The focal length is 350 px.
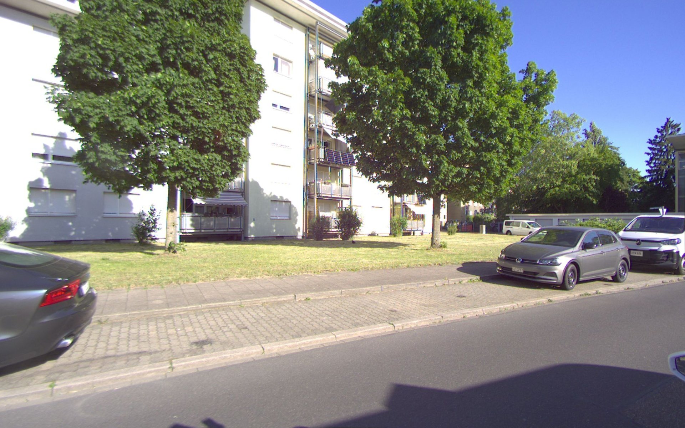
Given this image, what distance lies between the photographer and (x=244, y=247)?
15.4 m

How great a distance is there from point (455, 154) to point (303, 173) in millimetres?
18189

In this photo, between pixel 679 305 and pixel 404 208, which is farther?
pixel 404 208

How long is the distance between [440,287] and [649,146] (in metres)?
91.8

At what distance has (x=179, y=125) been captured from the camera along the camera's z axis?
10009 mm

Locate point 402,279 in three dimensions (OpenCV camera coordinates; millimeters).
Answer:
(1388, 1462, 8526)

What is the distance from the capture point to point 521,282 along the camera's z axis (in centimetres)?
890

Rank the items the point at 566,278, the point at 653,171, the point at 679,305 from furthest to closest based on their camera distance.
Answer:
the point at 653,171, the point at 566,278, the point at 679,305

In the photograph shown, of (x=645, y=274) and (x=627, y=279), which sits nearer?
(x=627, y=279)

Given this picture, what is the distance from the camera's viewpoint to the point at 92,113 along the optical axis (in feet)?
30.7

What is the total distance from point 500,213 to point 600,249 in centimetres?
6012

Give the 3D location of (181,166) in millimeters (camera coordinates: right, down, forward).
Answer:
(-4711, -1380, 10134)

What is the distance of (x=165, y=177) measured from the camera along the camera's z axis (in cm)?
1013

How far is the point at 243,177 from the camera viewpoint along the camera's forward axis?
2592 cm

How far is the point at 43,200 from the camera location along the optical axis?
1893 centimetres

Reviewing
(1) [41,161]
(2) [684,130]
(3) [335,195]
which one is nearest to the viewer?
(1) [41,161]

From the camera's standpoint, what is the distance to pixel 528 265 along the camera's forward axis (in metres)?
8.33

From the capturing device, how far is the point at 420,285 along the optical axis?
27.1 ft

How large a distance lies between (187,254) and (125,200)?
12866mm

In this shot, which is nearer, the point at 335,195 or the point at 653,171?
the point at 335,195

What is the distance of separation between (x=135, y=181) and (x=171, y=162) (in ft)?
6.22

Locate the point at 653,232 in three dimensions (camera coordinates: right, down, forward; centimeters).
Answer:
(1007, 50, 1149)

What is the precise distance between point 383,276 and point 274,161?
20727mm
